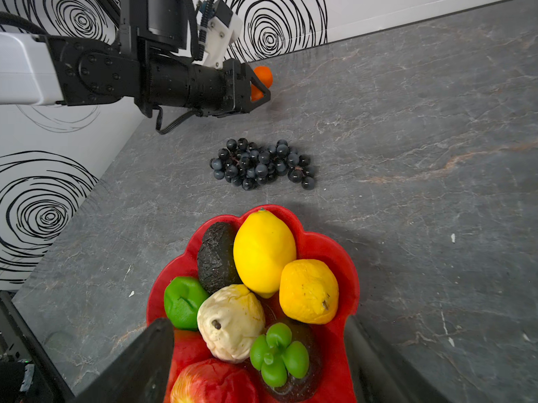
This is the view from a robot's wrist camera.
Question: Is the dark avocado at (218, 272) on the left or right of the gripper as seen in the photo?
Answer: Left.

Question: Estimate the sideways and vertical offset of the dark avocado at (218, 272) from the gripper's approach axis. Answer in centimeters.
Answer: 4.7 centimeters left, 9.8 centimeters down.

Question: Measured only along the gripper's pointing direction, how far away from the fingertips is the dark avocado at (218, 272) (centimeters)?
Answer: About 13.3 centimeters.

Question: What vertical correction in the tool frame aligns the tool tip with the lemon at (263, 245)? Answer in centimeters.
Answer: 5.6 centimeters down.

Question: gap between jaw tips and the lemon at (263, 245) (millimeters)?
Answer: About 137 millimeters.

